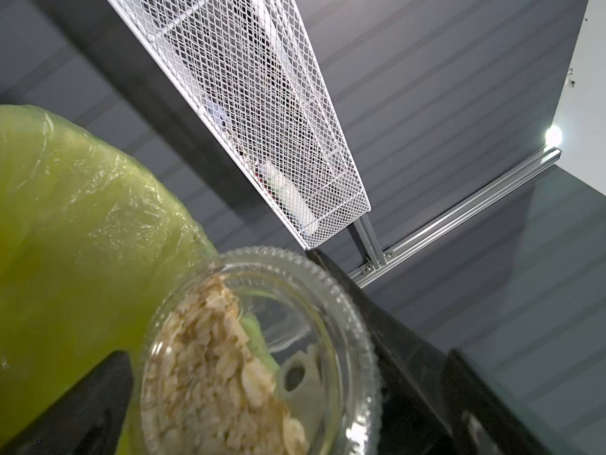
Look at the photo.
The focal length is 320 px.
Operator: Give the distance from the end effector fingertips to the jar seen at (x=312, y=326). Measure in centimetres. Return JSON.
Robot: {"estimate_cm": 1.5}
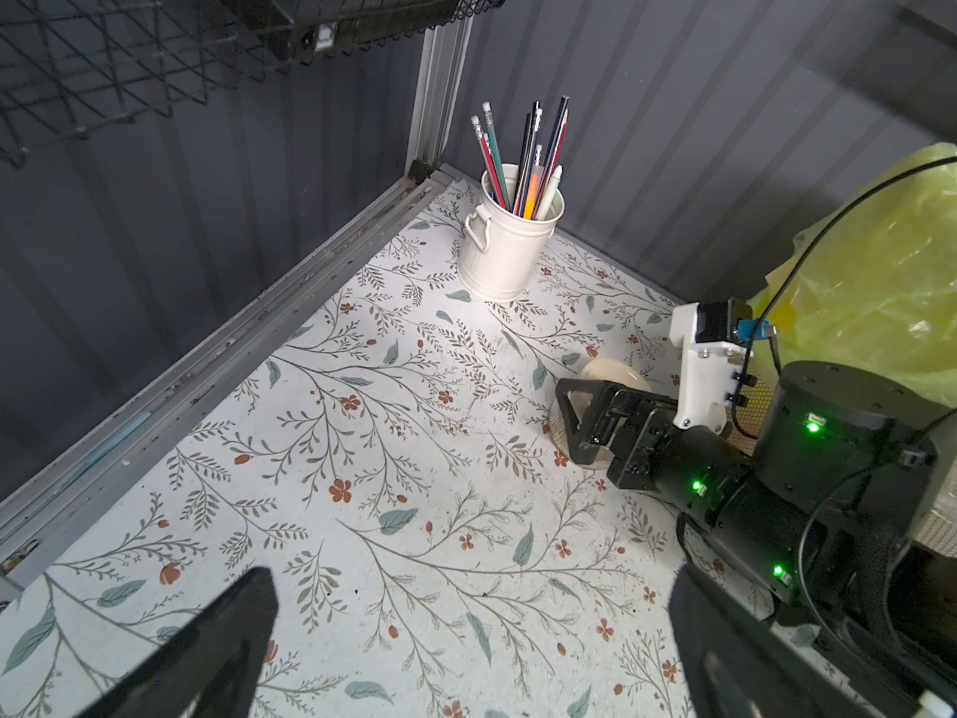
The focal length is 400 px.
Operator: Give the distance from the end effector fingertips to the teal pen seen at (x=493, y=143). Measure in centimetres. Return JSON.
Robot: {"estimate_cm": 41.6}
